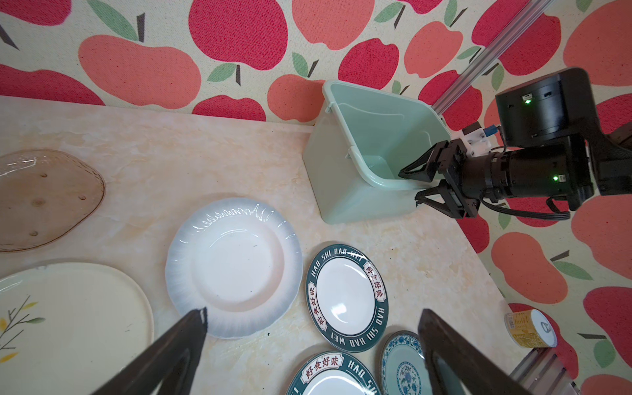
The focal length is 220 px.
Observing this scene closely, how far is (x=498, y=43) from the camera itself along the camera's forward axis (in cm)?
64.9

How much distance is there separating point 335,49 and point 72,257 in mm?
605

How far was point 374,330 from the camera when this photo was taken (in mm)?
413

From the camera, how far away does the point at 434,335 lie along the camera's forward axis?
8.3 centimetres

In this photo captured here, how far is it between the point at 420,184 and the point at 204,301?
37.0 cm

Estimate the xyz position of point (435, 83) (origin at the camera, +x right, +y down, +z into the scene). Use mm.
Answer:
(411, -344, 735)

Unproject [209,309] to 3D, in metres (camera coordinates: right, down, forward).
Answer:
(-0.145, 0.153, 0.313)

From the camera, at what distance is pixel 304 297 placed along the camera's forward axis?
405 millimetres

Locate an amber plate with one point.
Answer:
(40, 198)

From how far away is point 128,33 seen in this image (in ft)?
1.230

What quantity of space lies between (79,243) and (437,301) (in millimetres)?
685

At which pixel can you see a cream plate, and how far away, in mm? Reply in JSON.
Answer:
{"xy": [69, 315], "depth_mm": 276}

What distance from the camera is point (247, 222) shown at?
0.413 meters

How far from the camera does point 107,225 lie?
1.115 ft

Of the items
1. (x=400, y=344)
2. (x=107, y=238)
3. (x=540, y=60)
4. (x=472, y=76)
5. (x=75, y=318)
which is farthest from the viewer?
(x=472, y=76)

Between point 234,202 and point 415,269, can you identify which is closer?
point 234,202

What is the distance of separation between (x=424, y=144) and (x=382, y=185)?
32.7 cm

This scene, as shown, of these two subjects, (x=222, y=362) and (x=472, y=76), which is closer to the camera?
(x=222, y=362)

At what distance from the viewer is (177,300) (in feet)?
0.971
